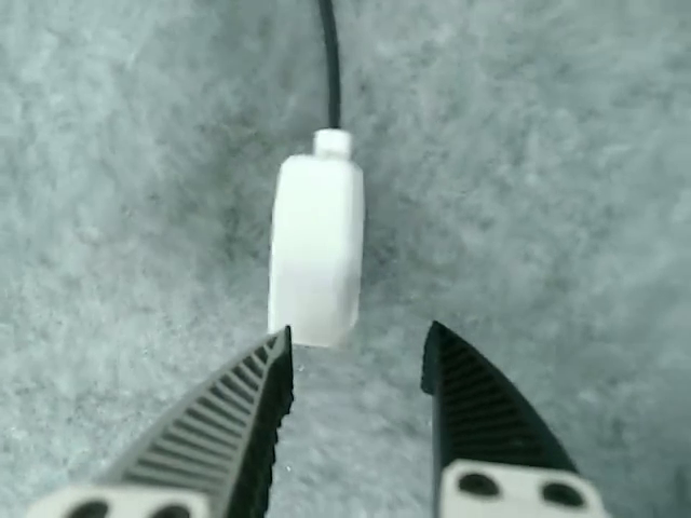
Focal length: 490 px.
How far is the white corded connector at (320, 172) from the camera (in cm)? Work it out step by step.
Real size ≈ 2.5 cm
Edges: (280, 170), (363, 175)
Apparent size = √((363 - 280)² + (175 - 170)²) = 83 px
Depth = focal length × real size / apparent size = 490 × 2.5 / 83 = 14.8 cm
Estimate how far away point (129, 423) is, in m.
0.19
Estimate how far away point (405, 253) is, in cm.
15.0
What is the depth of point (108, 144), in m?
0.17
